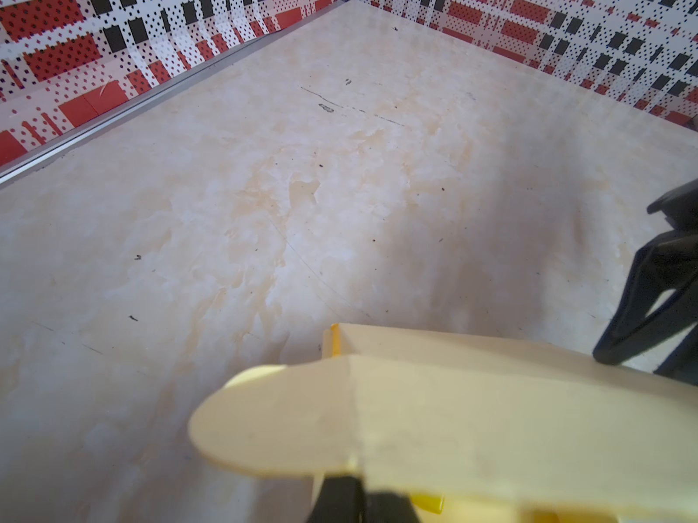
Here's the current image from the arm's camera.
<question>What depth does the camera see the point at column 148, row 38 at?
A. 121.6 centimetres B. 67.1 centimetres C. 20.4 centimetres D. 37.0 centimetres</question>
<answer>D</answer>
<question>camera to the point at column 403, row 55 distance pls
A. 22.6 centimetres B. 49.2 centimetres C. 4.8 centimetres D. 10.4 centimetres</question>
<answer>B</answer>
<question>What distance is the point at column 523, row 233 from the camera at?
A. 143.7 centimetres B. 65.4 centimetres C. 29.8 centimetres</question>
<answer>C</answer>
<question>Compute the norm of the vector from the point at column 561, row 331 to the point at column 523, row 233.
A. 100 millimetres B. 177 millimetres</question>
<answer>A</answer>
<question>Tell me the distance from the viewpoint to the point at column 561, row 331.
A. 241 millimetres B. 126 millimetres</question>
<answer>A</answer>
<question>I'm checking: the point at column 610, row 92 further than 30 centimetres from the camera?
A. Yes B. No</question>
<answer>A</answer>
